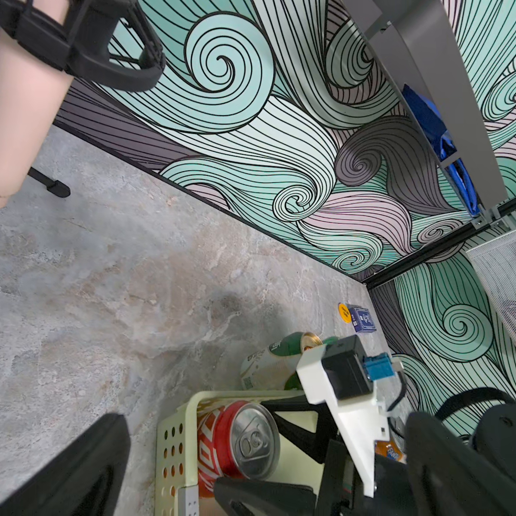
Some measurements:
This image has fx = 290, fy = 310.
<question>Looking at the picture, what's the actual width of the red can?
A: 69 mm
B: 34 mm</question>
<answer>A</answer>
